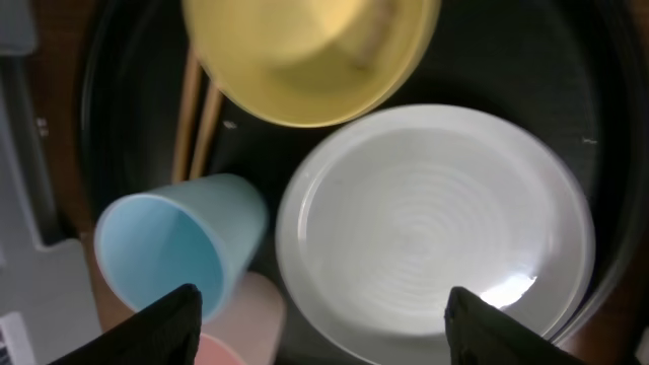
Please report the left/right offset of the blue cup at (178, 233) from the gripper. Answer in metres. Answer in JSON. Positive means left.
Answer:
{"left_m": 0.10}
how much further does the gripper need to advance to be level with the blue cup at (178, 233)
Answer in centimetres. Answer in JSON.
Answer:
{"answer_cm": 12}
